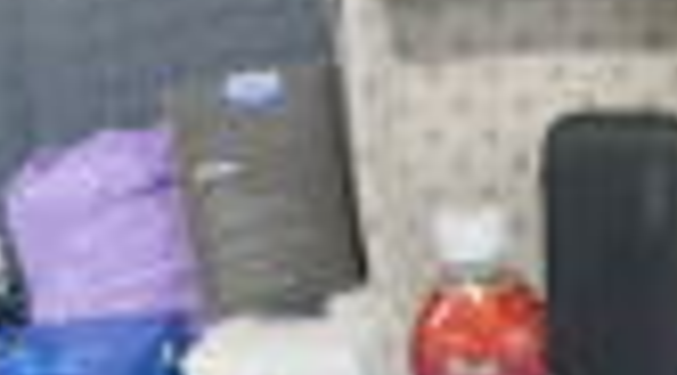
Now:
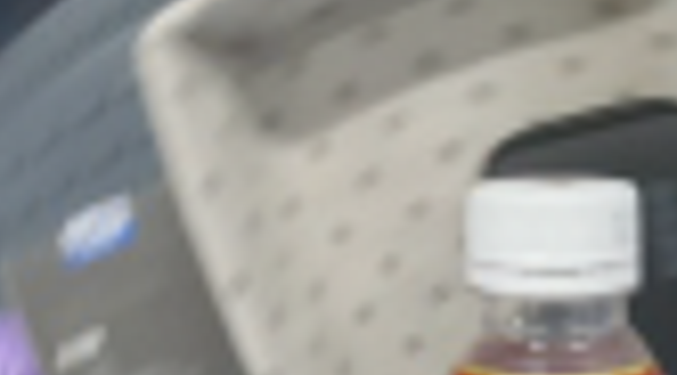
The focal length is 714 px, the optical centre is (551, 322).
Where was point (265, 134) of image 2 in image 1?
[398, 55]
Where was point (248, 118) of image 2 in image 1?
[391, 41]
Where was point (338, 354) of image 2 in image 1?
[409, 218]
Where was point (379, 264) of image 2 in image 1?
[453, 164]
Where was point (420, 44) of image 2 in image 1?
[524, 28]
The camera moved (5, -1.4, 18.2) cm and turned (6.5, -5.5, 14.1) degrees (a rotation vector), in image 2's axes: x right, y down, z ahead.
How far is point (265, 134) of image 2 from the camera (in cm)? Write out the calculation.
Match in image 1: (398, 55)
Lens distortion: too large to triangulate
Estimated depth ≈ 36.1 cm
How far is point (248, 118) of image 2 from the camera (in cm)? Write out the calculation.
Match in image 1: (391, 41)
Lens distortion: too large to triangulate
Estimated depth ≈ 35.1 cm
